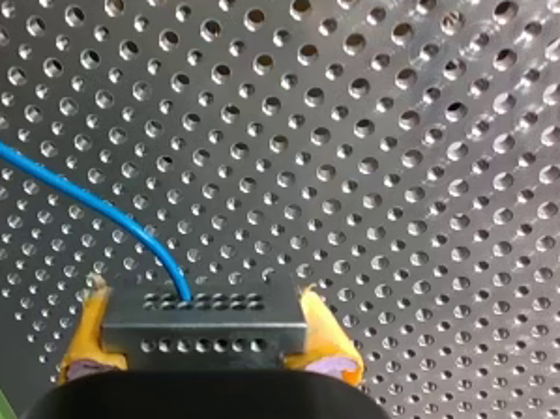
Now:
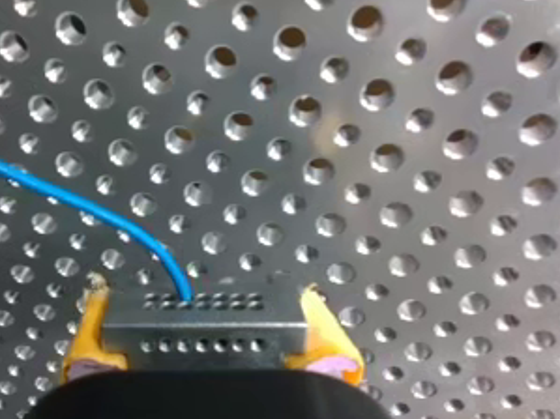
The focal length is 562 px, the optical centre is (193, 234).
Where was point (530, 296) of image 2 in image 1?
[371, 233]
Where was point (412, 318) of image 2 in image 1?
[301, 248]
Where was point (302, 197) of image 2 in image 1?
[229, 166]
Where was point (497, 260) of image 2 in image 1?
[348, 209]
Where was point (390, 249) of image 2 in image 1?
[284, 201]
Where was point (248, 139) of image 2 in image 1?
[195, 129]
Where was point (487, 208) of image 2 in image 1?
[339, 175]
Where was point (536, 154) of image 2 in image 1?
[364, 142]
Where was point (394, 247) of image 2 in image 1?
[286, 200]
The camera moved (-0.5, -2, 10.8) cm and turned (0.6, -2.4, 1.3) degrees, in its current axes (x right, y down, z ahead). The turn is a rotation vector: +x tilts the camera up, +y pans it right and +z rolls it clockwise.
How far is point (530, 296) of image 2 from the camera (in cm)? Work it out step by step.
In image 1: (371, 233)
Lens distortion: small
With the camera's turn undone = (371, 233) rotated by (-0.6, 2.4, -1.3) degrees = (397, 235)
Shift in x = 397 - 530 = -133 px
Pixels from centre = 397 - 193 = 204 px
Depth = (focal length × move right - pixels from centre × move ahead) / shift = (562 × (-0.5) - 204 × 10.8) / (-133) = (-281 - 2203.2) / (-133) = -2484.2 / (-133) = 18.7 cm
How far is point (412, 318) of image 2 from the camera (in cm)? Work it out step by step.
In image 1: (301, 248)
Lens distortion: small
With the camera's turn undone = (301, 248) rotated by (-0.6, 2.4, -1.3) degrees = (326, 251)
Shift in x = 326 - 412 = -86 px
Pixels from centre = 326 - 193 = 133 px
Depth = (focal length × move right - pixels from centre × move ahead) / shift = (562 × (-0.5) - 133 × 10.8) / (-86) = (-281 - 1436.4) / (-86) = -1717.4 / (-86) = 20.0 cm
